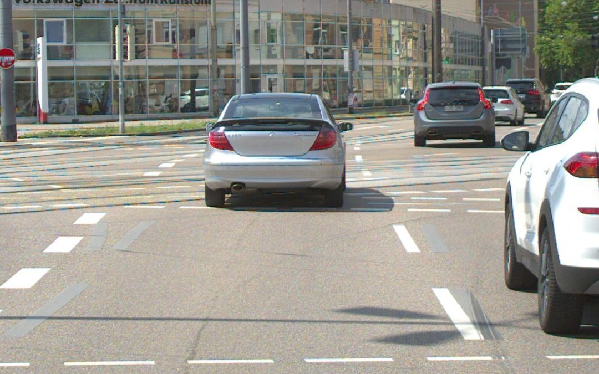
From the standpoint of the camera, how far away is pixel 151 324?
12650mm

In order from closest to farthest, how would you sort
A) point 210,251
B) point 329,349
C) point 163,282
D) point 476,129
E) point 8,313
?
point 329,349 → point 8,313 → point 163,282 → point 210,251 → point 476,129

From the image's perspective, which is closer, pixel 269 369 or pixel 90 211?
pixel 269 369

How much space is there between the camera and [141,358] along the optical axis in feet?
36.2

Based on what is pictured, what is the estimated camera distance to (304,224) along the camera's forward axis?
819 inches

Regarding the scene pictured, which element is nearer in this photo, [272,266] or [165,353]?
[165,353]

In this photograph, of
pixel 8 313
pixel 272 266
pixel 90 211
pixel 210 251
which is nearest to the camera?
pixel 8 313

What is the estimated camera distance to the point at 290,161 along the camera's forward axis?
22043 millimetres

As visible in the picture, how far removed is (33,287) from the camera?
14.9 m

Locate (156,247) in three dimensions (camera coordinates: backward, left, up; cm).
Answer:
(-1811, 137, -57)

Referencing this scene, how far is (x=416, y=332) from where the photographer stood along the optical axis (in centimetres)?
1243

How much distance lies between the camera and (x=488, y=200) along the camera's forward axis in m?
24.3

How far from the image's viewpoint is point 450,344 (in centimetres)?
1177

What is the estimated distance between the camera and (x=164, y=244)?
60.7ft

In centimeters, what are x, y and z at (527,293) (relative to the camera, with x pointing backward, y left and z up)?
(-1462, -174, -81)

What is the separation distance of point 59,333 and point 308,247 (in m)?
6.29

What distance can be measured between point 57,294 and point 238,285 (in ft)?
4.82

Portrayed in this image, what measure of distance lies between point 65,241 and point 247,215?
3.73m

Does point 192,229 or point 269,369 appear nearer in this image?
point 269,369

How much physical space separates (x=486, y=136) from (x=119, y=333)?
99.6 feet

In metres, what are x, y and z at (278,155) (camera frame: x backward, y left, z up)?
(-22.11, 0.25, 0.37)

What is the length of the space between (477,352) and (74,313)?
3178mm

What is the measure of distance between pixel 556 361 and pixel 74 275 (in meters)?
5.82
